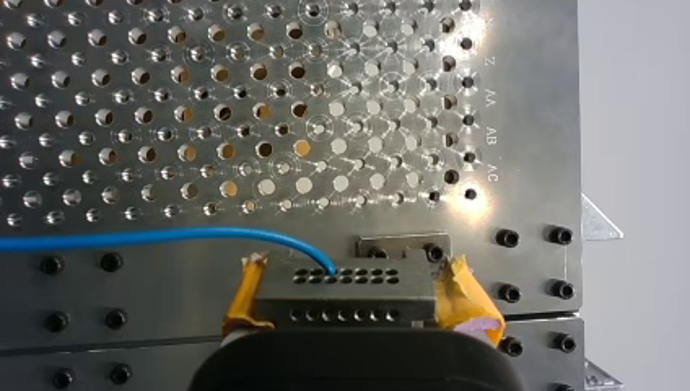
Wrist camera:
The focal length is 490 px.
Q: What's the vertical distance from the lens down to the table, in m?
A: Around 0.263 meters.
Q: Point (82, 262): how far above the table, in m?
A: Around 0.000 meters.
